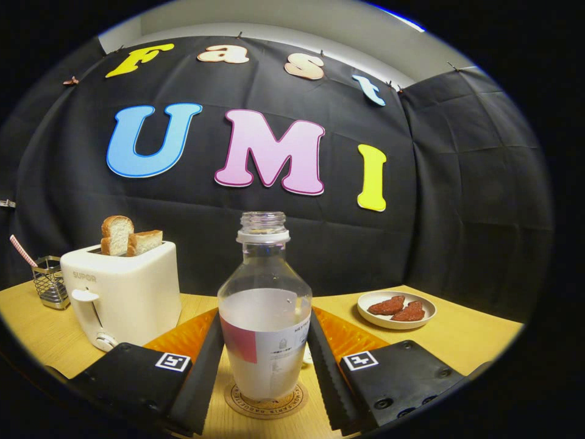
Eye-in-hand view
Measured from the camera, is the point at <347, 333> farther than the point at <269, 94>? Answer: no
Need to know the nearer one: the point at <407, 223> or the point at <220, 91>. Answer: the point at <220, 91>
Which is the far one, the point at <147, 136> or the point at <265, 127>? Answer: the point at <265, 127>
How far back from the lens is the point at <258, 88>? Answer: about 58.4 centimeters
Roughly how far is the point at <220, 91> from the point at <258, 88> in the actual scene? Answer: about 14.3 centimeters
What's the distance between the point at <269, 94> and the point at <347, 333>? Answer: about 79.7 centimeters
